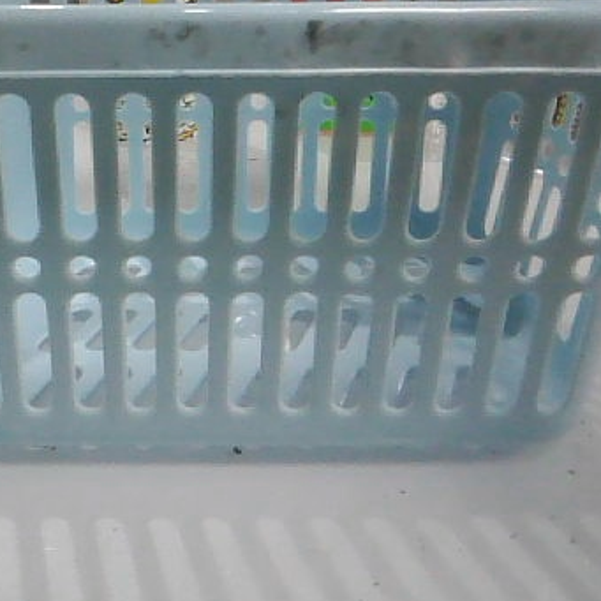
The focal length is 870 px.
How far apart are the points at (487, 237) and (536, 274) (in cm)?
2.4
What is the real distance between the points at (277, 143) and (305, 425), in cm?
11.6
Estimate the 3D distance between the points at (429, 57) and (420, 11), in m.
0.013
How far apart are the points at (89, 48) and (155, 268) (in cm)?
8.7
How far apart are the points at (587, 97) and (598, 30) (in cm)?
3.4
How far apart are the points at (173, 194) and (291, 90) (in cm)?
5.1
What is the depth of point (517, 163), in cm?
27.8
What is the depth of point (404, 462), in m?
0.340
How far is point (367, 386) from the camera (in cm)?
31.9
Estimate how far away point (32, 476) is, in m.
0.334
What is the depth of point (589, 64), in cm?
24.2
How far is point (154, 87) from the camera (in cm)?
26.6
